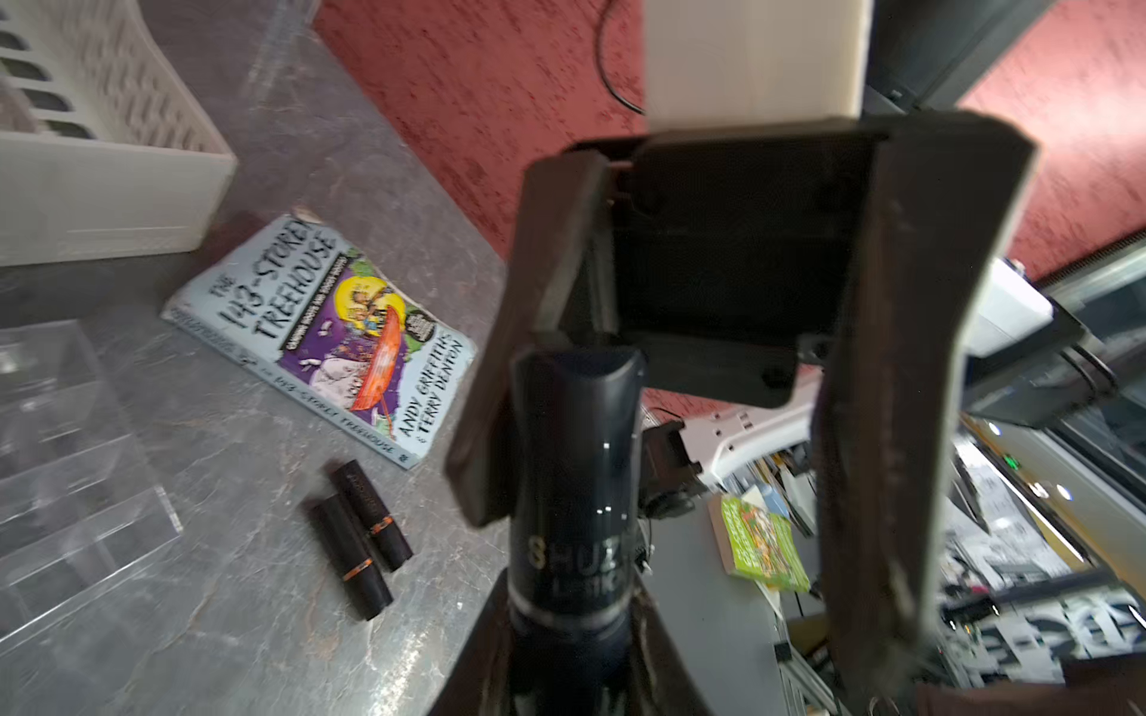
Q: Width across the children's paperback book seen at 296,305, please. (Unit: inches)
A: 5.3 inches
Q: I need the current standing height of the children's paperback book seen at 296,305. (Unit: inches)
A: 1.5 inches
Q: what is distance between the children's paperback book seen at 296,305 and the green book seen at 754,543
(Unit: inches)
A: 31.0 inches
